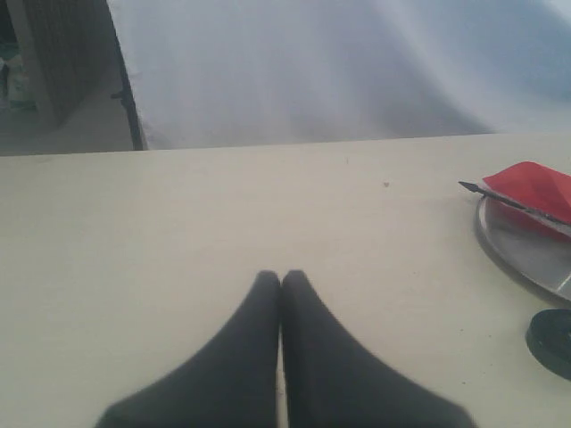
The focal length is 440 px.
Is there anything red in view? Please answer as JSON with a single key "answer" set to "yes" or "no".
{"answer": "yes"}
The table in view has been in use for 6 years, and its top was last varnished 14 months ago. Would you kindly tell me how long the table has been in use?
The table has been in use for 6 years.
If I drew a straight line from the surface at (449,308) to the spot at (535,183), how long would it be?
23.4 centimetres
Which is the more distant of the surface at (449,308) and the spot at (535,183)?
the spot at (535,183)
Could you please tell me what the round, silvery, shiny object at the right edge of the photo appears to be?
It appears to be a shallow metal plate or tray, partly cut off by the edge of the photo.
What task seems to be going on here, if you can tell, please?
No clear task can be made out, as the gripper is just facing a mostly empty tabletop with a few items at the right.
